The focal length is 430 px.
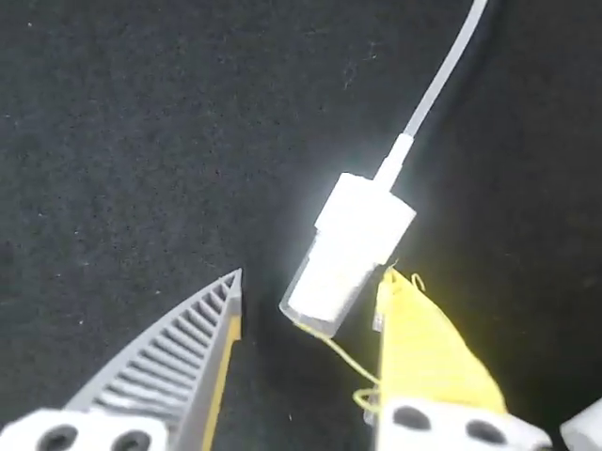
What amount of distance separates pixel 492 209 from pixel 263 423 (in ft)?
0.331

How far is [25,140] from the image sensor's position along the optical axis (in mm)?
156

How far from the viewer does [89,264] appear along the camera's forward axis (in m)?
0.152

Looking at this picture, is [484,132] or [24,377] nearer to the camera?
[484,132]

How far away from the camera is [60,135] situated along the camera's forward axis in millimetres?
154

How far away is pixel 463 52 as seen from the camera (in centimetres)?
13.2

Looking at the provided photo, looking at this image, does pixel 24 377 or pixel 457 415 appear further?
pixel 24 377

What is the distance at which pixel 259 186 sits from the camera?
0.140 metres

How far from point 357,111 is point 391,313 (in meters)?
0.063

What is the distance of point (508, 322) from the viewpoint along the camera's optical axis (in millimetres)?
129

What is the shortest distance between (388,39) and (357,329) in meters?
0.092

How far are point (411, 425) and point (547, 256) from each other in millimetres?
79

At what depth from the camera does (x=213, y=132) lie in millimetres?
143

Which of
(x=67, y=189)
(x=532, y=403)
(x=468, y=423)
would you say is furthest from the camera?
(x=67, y=189)

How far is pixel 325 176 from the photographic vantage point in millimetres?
137

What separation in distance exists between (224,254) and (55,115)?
0.080 meters

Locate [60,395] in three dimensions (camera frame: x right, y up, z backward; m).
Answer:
(-0.082, -0.063, -0.153)

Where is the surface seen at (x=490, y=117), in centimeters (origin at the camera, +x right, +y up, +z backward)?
(6.1, 3.1, -13.1)

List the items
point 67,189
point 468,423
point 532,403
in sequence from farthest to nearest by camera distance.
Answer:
point 67,189 > point 532,403 > point 468,423

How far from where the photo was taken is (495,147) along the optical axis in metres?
0.131

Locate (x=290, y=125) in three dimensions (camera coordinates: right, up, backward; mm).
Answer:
(0, 30, -137)

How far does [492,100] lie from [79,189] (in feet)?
0.461

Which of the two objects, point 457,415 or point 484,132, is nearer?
point 457,415
